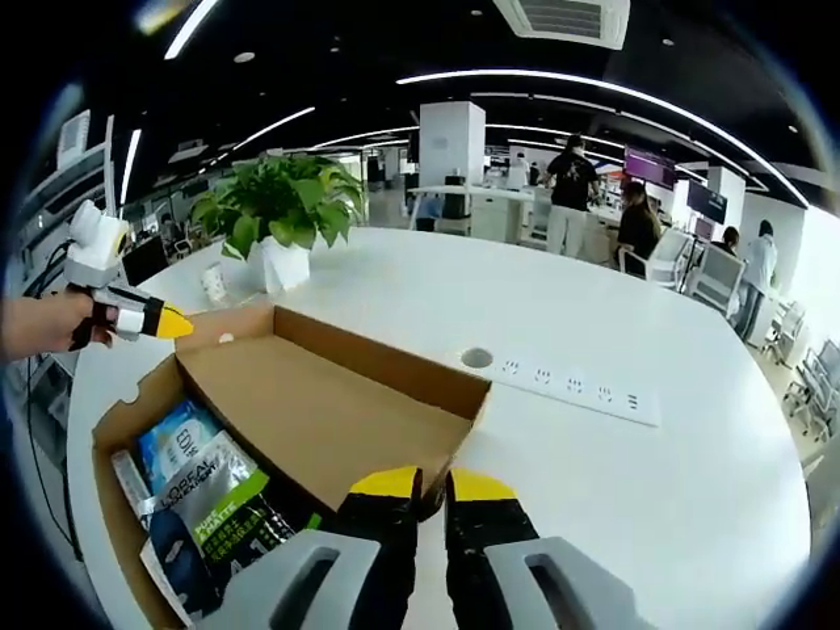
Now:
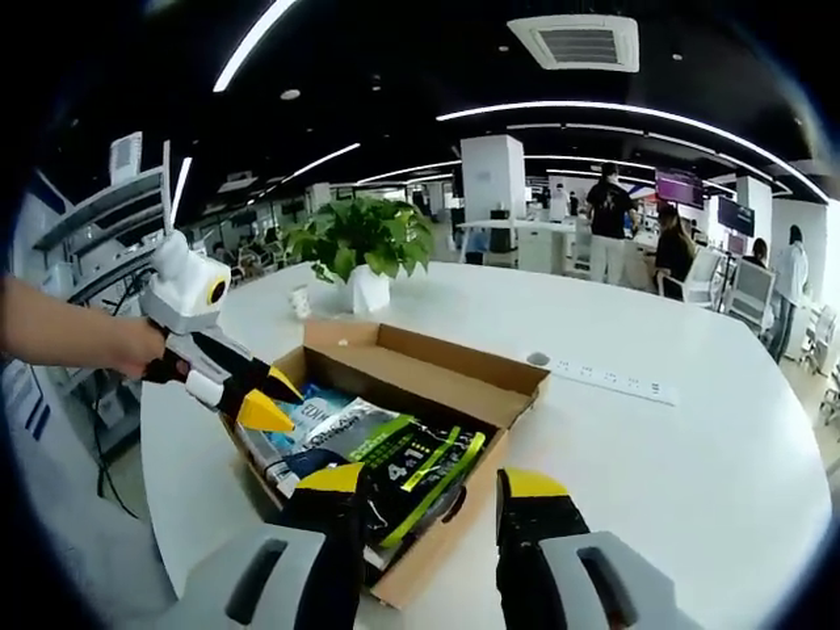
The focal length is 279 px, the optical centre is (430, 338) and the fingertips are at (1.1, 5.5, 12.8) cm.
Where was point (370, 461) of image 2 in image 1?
[212, 549]
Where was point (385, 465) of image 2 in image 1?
[227, 558]
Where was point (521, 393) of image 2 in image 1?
[454, 413]
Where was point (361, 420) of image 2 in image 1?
[216, 474]
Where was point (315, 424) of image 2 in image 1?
[182, 464]
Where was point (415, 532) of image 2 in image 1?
out of view
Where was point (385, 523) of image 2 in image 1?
out of view
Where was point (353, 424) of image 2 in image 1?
[208, 478]
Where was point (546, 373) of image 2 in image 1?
[488, 385]
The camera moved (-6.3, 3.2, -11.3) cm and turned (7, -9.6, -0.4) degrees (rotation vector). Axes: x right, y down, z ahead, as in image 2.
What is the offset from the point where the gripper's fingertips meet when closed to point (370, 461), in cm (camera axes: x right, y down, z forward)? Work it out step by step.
Same point in image 1: (212, 549)
Lens distortion: too large to triangulate
Depth ≈ 20.4 cm
Right of the camera ≈ -4.8 cm
Down from the camera ≈ 9.8 cm
Offset = (right, down, depth) − fingertips = (-4.8, 9.8, 20.4) − (1.1, 5.5, 12.8) = (-5.9, 4.3, 7.6) cm
Between the fingers? no
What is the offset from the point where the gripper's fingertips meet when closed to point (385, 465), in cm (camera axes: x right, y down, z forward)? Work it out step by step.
Same point in image 1: (227, 558)
Lens distortion: too large to triangulate
Depth ≈ 19.8 cm
Right of the camera ≈ -3.5 cm
Down from the camera ≈ 9.8 cm
Offset = (right, down, depth) − fingertips = (-3.5, 9.8, 19.8) − (1.1, 5.5, 12.8) = (-4.6, 4.3, 7.0) cm
Between the fingers? no
